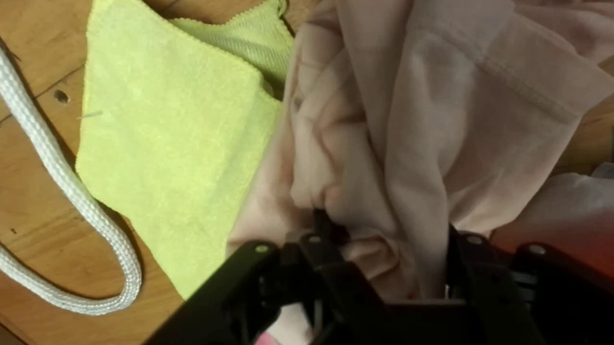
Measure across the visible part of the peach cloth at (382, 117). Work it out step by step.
Real size ~ 11.8 cm
Opposite edges: (285, 90), (554, 165)
Size in the image = sqrt((554 - 285)**2 + (165 - 90)**2) = 279 px
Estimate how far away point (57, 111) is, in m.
0.24
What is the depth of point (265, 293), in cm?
11.4
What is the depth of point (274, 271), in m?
0.12
